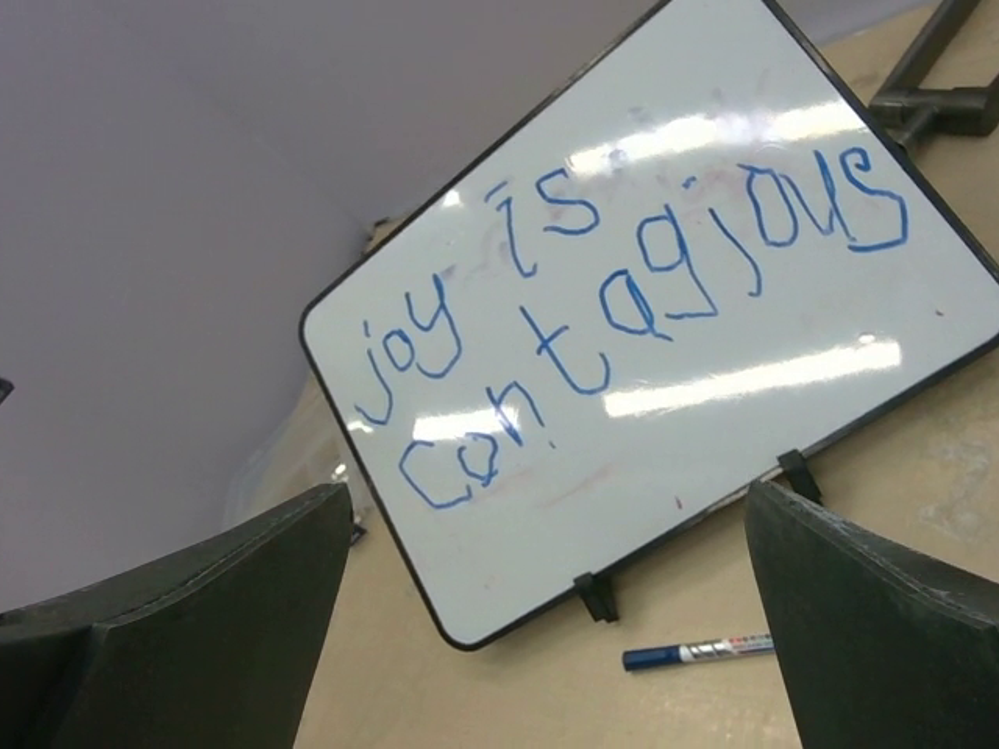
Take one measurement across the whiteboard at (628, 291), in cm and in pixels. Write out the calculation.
Actual size ≈ 41.3 cm
Endpoints: (355, 452), (885, 141)
Size in the image = √((885 - 355)² + (452 - 141)²) = 615 px
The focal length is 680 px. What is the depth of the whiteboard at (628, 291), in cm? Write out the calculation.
Depth = focal length × actual size / size in the image = 680 × 41.3 / 615 = 45.7 cm
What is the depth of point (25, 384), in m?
0.711
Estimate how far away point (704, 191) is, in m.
0.425
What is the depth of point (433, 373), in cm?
49.6
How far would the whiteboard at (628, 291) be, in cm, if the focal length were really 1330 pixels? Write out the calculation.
Depth = focal length × actual size / size in the image = 1330 × 41.3 / 615 = 89.3 cm
